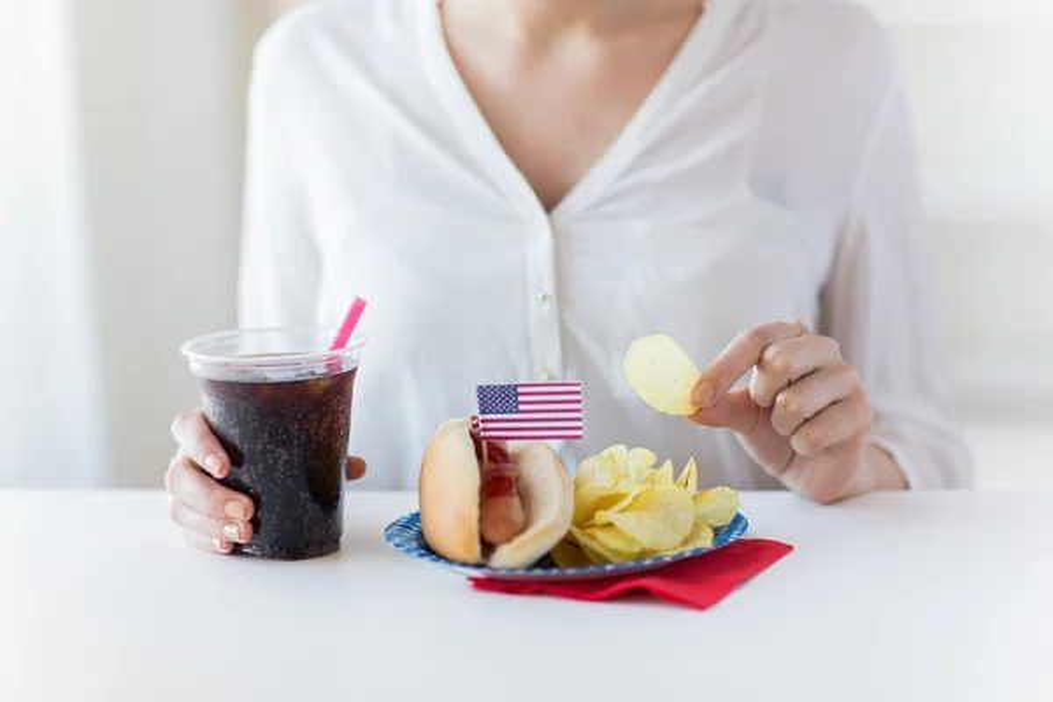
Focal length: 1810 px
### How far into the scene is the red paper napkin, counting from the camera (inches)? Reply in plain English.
The red paper napkin sits about 35.7 in away.

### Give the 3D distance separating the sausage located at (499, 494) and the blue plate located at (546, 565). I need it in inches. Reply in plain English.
About 1.8 in, straight-line.

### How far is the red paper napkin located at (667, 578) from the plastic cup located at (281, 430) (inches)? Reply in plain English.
Close to 8.4 in.

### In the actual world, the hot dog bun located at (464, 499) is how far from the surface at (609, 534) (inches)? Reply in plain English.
~3.0 in

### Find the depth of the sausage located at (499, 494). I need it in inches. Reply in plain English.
35.7 in, roughly.

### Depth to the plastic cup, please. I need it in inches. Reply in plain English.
About 37.0 in.

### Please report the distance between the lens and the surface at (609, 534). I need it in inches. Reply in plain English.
It's about 35.8 in away.

